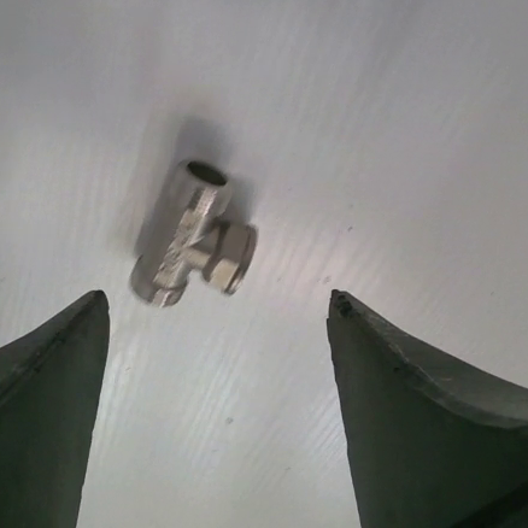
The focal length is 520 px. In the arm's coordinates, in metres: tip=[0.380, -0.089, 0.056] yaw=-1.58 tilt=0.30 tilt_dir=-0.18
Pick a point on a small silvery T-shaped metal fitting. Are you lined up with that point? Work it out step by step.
Small silvery T-shaped metal fitting: pixel (194, 239)
Going straight down, the gripper lands at: (212, 232)
Error right in the image ≈ -0.006 m
Error up in the image ≈ -0.002 m
Image right, in the arm's axes = (cos(yaw), sin(yaw)) = (cos(-1.58), sin(-1.58)) = (-0.009, -1.000)
Image up, in the arm's axes = (-sin(yaw), cos(yaw)) = (1.000, -0.009)
Move = error right × image right + error up × image up = -0.006 × (-0.009, -1.000) + (-0.002) × (1.000, -0.009) = (-0.002, 0.006) m
Target = tip + move = (0.380, -0.089) + (-0.002, 0.006) = (0.378, -0.083) m
Length of the move = √((-0.002)² + 0.006²) = 0.006 m
Lined up (within 0.02 m)? 0.006 < 0.02, so yes
